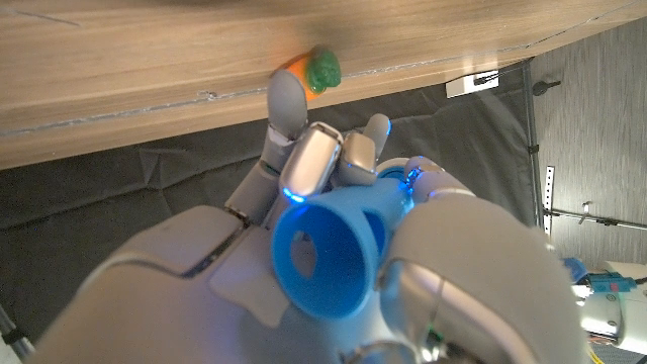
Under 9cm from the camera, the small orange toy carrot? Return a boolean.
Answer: false
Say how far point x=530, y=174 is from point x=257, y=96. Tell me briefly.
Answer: Looks like 122cm.
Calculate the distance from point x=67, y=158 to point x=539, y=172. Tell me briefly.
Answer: 159cm
